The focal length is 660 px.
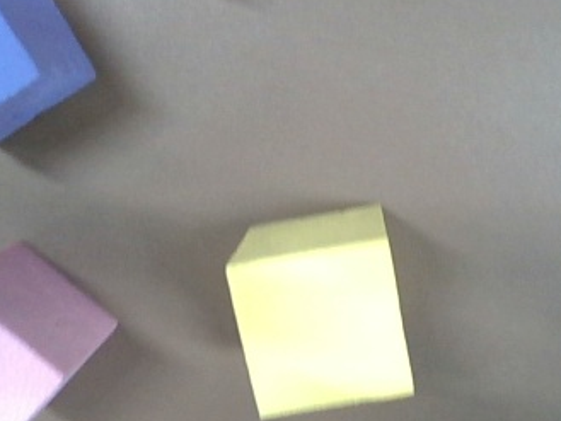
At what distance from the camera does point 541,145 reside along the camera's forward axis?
0.279 meters

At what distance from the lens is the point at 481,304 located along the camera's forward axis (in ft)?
0.965

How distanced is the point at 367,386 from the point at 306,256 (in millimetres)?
53

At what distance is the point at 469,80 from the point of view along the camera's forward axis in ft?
0.908

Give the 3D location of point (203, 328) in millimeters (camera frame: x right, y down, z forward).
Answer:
(-35, 55, 310)

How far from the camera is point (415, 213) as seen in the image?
29.0 cm

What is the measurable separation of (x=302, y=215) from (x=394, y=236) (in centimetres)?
4.2

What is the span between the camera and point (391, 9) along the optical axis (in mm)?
275

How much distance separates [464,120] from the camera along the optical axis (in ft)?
0.919

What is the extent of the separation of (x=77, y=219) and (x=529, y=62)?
210 millimetres

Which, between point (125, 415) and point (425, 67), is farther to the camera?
point (125, 415)

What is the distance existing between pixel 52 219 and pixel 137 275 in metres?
0.046

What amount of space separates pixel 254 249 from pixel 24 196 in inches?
4.73

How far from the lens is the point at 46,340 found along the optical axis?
10.46 inches

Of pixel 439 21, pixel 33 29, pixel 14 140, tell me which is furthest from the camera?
pixel 14 140

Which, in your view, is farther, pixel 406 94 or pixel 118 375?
pixel 118 375

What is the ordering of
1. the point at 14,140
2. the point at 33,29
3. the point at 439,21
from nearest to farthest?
the point at 33,29 → the point at 439,21 → the point at 14,140

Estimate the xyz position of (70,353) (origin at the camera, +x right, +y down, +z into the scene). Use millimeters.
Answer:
(-84, 58, 269)

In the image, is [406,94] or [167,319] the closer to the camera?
[406,94]

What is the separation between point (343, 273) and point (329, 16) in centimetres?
11.4

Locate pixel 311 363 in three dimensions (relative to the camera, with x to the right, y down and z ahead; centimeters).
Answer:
(1.1, 5.6, 23.9)

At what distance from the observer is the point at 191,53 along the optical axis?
11.30 inches

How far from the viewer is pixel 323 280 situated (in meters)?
0.233
